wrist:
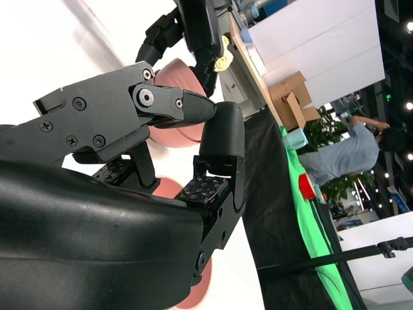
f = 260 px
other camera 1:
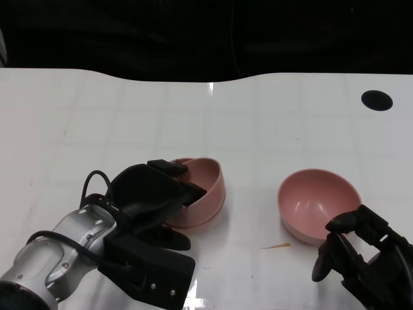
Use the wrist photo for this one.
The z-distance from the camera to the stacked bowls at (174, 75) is 33 centimetres.
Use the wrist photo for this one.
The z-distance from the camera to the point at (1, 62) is 22 centimetres.
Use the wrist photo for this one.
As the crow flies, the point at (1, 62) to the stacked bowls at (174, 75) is 18 centimetres.
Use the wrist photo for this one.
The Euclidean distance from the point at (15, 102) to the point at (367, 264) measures 273 centimetres.
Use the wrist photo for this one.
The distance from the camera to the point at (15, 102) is 21 centimetres.
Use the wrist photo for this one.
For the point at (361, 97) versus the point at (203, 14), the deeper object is the point at (361, 97).
